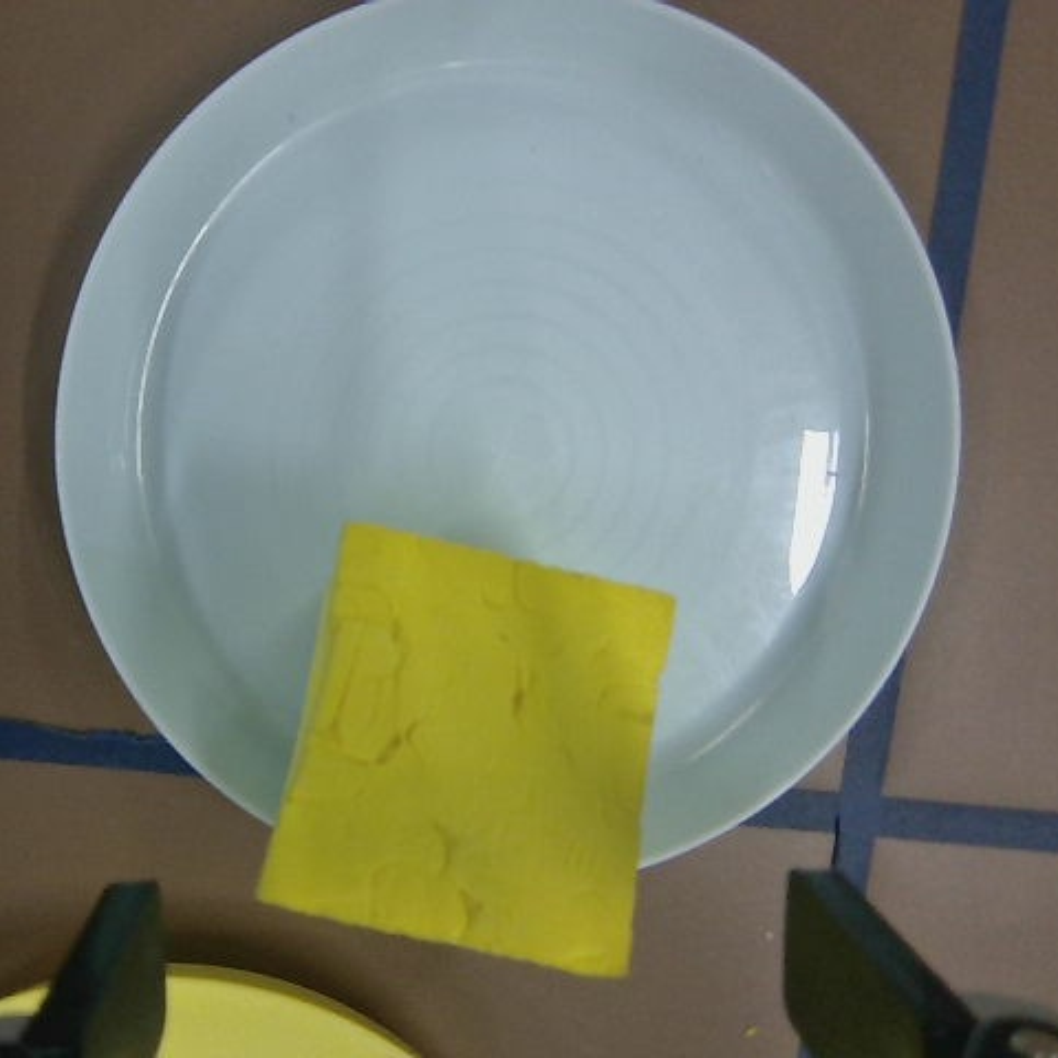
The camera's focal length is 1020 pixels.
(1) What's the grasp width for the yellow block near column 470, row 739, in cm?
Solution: 5.6 cm
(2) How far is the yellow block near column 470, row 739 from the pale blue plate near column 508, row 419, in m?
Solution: 0.083 m
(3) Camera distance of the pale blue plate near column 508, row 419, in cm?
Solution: 22.4 cm
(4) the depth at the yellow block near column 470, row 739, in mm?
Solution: 166 mm
